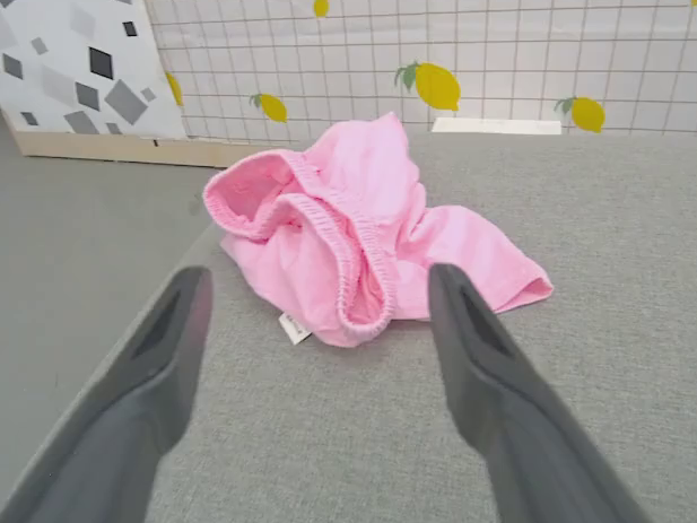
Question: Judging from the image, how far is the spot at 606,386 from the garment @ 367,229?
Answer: about 5.9 in

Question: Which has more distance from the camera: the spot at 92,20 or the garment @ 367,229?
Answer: the spot at 92,20

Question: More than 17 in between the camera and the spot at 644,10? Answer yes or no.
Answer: yes

